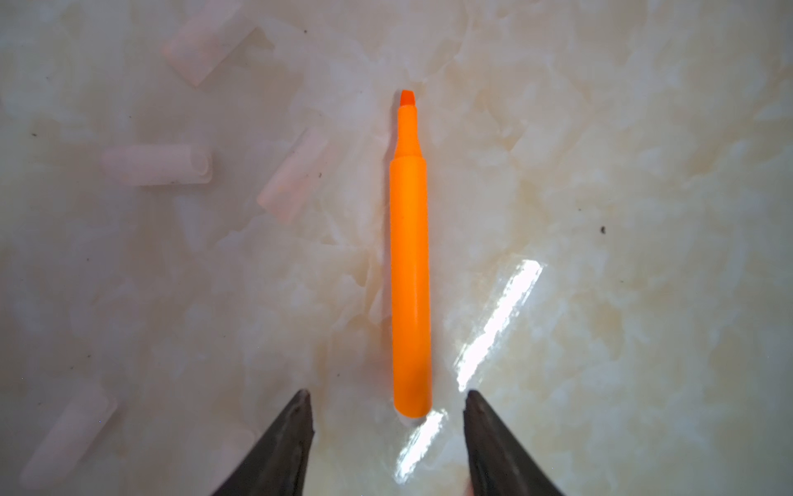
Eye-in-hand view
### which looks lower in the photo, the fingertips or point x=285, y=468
Point x=285, y=468

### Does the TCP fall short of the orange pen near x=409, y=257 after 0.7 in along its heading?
Yes

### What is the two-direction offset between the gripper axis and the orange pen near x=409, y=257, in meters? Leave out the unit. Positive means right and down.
(+0.010, -0.036)

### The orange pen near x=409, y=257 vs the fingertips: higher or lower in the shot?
Higher

